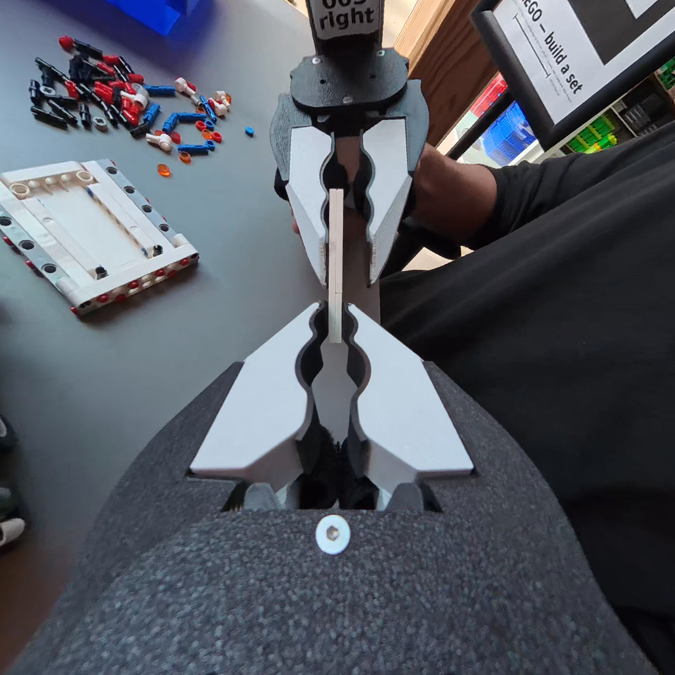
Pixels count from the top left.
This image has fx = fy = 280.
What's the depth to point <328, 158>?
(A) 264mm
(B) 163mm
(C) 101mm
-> (B)
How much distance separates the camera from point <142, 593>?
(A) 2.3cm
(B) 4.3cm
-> (B)
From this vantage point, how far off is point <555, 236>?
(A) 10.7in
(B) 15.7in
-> (A)
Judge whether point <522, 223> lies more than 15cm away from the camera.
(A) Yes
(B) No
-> (A)
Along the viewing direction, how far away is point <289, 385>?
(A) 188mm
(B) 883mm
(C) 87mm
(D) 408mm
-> (C)
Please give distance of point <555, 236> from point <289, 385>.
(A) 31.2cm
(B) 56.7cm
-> (A)
